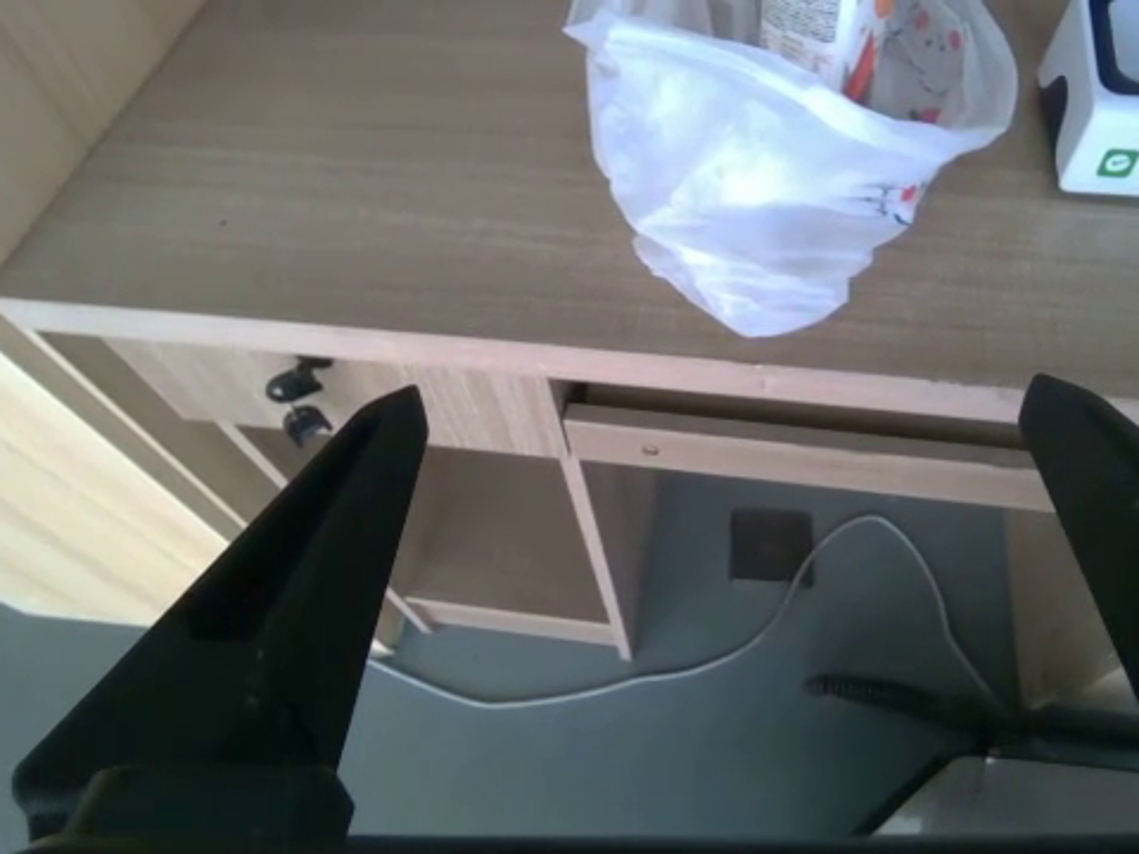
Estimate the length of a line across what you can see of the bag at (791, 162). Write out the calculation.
Real size ≈ 11.7 cm
Endpoints: (791, 65), (791, 330)
Apparent size = 330 − 65 = 265 px
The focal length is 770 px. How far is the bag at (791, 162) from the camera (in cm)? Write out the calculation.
Distance from the camera = focal length × real size ÷ apparent size = 770 × 11.7 ÷ 265 = 34.0 cm
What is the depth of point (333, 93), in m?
0.534
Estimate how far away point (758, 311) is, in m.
0.370
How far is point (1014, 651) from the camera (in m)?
1.043
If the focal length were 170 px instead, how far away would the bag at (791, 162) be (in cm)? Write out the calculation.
Distance from the camera = focal length × real size ÷ apparent size = 170 × 11.7 ÷ 265 = 7.5 cm
